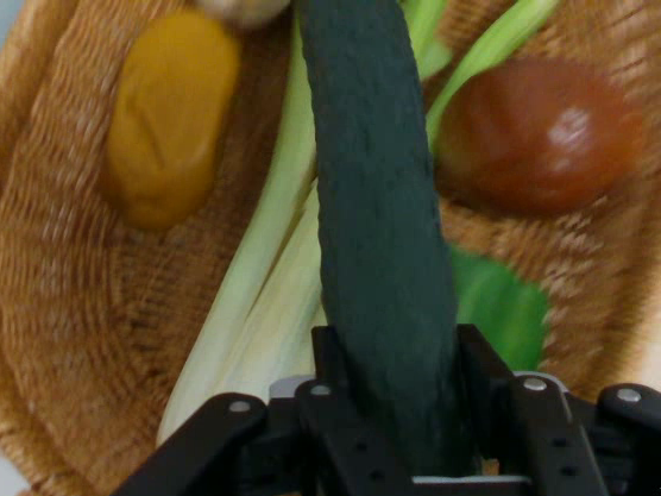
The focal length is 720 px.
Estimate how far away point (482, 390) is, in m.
0.159
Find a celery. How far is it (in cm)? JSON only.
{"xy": [257, 296], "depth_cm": 29.8}
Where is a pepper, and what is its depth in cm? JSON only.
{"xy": [502, 309], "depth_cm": 26.6}
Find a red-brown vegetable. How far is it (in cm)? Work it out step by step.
Position in the image: (542, 136)
Opposite edges: (539, 58), (539, 215)
Size in the image = 215 - 58 = 157 px
True size ~ 6.4 cm
Distance from the camera = focal length * true size / size in the image = 720 * 6.4 / 157 = 29.4 cm
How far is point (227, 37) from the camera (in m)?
0.308
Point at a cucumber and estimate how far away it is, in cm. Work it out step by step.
Position in the image: (377, 239)
Opposite edges: (322, 243), (440, 230)
Size in the image = sqrt((440 - 322)**2 + (243 - 230)**2) = 119 px
True size ~ 3.0 cm
Distance from the camera = focal length * true size / size in the image = 720 * 3.0 / 119 = 18.2 cm
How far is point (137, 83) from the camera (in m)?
0.297
